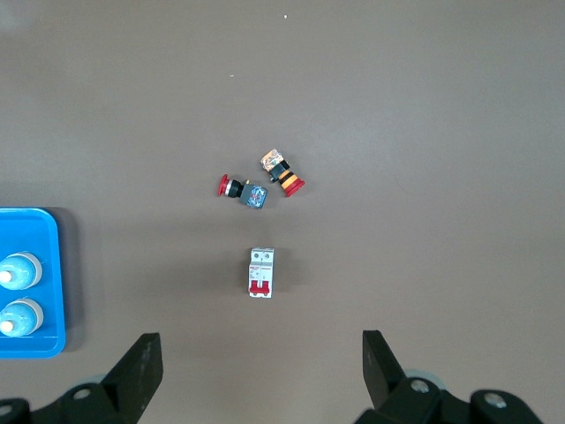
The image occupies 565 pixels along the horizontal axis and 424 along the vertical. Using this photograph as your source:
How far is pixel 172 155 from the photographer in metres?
0.576

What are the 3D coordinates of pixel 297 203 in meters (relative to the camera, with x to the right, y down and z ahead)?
(0.023, -0.017, 0.585)

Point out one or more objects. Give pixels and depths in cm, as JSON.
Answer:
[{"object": "breaker", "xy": [259, 272], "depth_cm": 53.4}]

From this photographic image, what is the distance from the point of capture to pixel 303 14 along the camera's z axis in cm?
54.8

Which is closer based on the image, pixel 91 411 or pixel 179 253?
pixel 91 411

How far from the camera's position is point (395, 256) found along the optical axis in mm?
594

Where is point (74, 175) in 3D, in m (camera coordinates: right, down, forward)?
(-0.360, -0.065, 0.581)

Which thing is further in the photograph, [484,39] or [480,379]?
[480,379]

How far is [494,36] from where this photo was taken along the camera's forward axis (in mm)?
549

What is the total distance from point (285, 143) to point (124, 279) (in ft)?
1.216

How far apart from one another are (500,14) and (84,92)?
2.274 ft

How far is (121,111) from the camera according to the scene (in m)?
0.568

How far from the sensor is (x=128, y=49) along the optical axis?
55.6 centimetres

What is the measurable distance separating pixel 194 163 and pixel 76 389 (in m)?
0.500

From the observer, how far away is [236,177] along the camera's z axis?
57.9 cm

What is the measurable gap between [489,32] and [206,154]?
0.504 meters

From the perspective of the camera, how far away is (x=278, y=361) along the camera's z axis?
61.9cm

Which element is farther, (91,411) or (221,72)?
(221,72)
